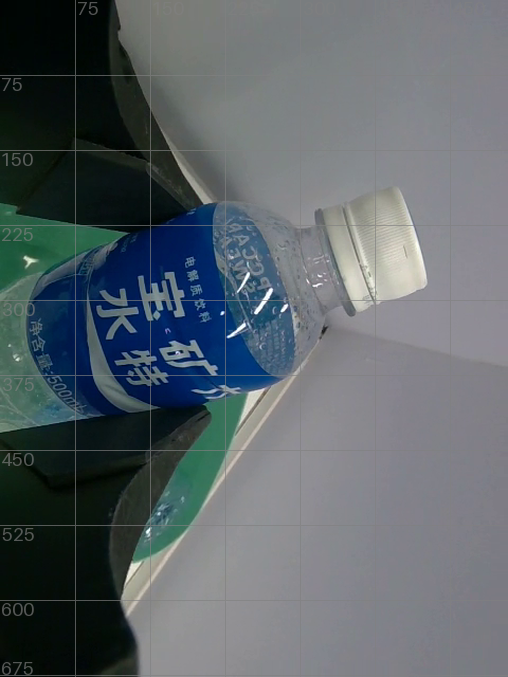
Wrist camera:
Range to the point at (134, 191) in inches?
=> 3.8 inches
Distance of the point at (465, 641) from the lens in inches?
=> 13.9 inches
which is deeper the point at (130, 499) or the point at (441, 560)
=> the point at (441, 560)
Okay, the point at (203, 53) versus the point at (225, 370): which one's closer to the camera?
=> the point at (225, 370)
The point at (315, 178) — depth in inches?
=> 16.2 inches
